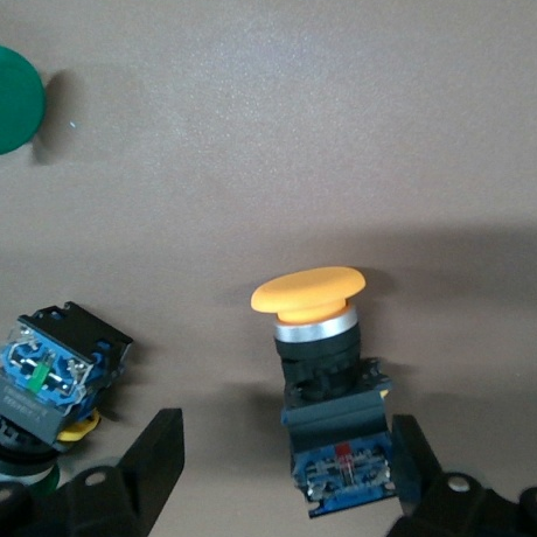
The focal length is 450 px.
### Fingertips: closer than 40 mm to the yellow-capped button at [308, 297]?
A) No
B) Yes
A

